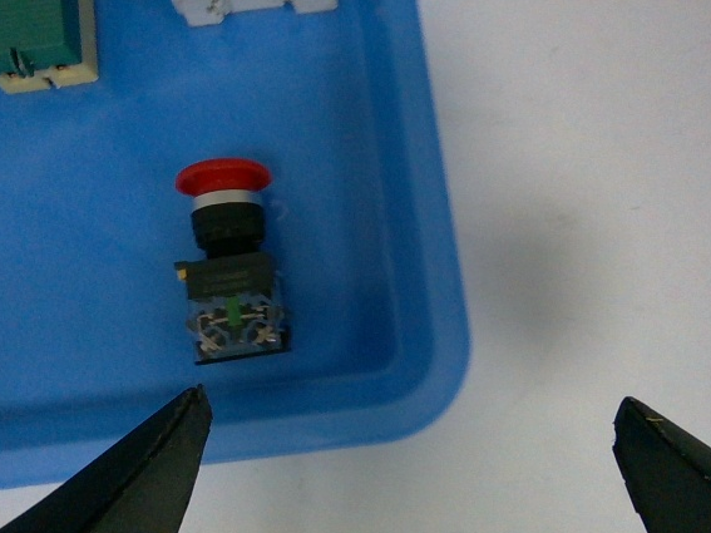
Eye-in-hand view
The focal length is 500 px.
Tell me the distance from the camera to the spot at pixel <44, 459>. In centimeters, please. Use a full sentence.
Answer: The distance from the camera to the spot at pixel <44, 459> is 17.8 cm.
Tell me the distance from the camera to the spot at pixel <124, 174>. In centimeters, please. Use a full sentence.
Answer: The distance from the camera to the spot at pixel <124, 174> is 23.3 cm.
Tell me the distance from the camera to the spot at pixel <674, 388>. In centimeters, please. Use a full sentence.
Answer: The distance from the camera to the spot at pixel <674, 388> is 21.0 cm.
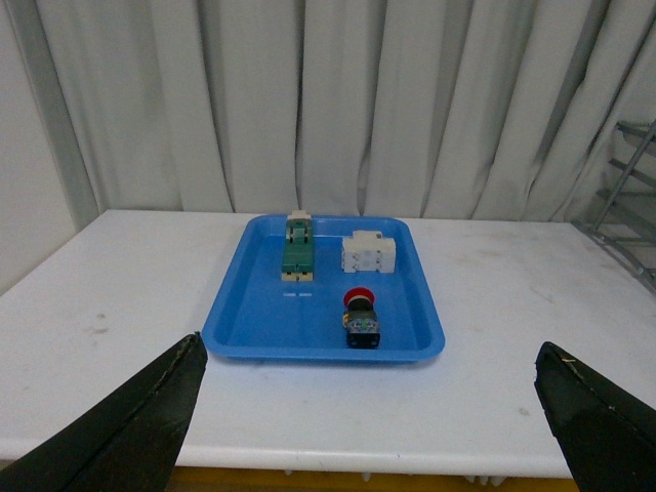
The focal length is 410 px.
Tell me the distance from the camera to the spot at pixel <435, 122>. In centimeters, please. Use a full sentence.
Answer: The distance from the camera to the spot at pixel <435, 122> is 66.2 cm.
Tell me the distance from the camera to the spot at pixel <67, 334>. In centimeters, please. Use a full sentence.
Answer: The distance from the camera to the spot at pixel <67, 334> is 49.1 cm.
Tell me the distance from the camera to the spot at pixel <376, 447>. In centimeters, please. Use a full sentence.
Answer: The distance from the camera to the spot at pixel <376, 447> is 36.6 cm.
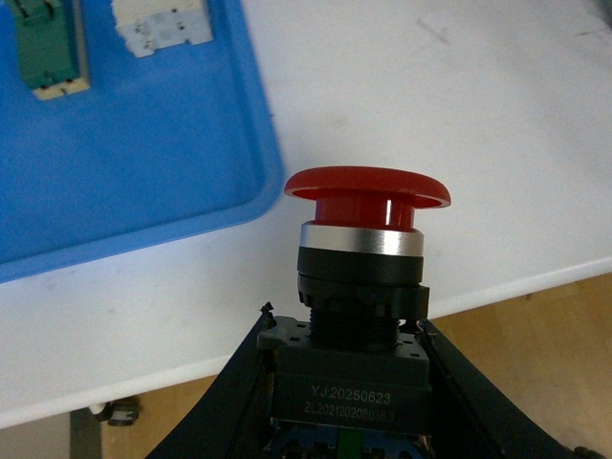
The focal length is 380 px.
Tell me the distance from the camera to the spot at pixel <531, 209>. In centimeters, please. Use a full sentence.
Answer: The distance from the camera to the spot at pixel <531, 209> is 29.9 cm.
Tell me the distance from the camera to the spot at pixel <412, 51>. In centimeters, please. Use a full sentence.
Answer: The distance from the camera to the spot at pixel <412, 51> is 35.7 cm.
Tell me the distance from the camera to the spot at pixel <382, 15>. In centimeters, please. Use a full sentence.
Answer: The distance from the camera to the spot at pixel <382, 15> is 37.4 cm.
